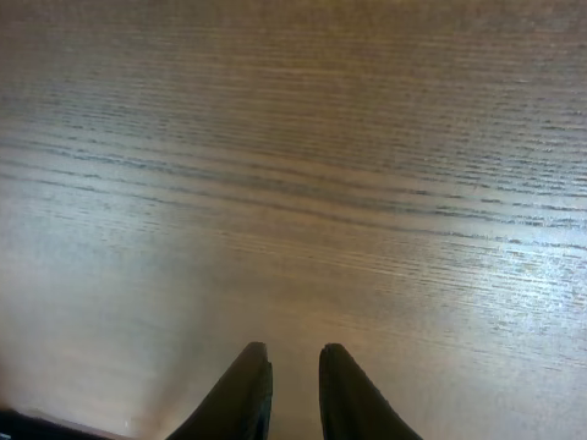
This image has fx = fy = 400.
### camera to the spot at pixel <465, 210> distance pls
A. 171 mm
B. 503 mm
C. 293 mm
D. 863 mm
A

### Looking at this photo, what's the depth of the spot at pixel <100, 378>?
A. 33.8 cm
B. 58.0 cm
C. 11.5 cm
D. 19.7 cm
A

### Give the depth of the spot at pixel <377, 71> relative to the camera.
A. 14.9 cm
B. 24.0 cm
A

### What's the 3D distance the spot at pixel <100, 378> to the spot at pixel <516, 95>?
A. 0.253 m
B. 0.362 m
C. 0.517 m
B

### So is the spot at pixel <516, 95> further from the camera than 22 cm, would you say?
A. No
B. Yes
A

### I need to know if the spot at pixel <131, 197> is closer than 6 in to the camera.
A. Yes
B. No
B

